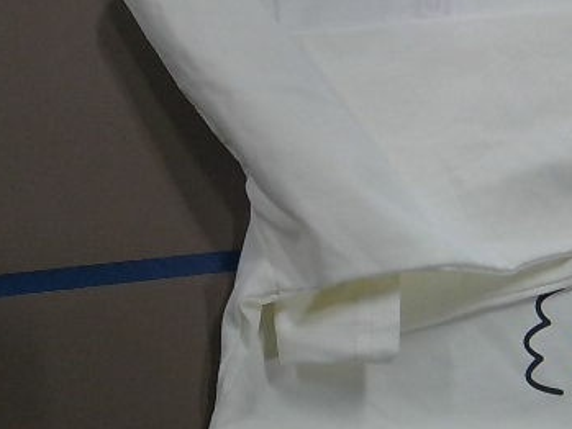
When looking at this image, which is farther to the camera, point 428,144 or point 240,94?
point 428,144

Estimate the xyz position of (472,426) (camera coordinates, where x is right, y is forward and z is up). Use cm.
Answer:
(8.4, 34.2, -9.5)

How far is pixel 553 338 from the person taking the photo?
0.363 metres

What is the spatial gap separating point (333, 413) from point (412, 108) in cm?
15.9

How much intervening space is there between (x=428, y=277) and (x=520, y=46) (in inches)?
5.67

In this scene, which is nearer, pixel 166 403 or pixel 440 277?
pixel 166 403

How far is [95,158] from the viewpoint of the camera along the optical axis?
0.354 m

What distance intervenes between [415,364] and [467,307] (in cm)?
3.8

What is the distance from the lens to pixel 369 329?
0.327m

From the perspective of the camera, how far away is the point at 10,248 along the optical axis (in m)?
0.332

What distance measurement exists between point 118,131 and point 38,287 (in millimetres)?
83

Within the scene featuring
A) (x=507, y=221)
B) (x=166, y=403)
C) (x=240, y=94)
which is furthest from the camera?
(x=507, y=221)

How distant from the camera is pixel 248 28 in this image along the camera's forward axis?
1.222 ft

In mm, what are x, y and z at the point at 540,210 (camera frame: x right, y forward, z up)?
(124, 381, 2)

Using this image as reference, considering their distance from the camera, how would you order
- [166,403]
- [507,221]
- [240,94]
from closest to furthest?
[166,403]
[240,94]
[507,221]

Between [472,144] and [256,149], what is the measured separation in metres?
0.118

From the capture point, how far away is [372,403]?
0.339 meters

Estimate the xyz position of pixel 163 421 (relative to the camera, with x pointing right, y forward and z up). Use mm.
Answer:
(-53, 320, -89)

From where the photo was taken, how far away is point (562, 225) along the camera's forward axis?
380mm

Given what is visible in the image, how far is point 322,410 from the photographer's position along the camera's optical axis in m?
0.334

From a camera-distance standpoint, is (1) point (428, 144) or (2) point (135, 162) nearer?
(2) point (135, 162)

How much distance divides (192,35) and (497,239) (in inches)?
6.84

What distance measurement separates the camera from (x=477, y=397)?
1.137ft
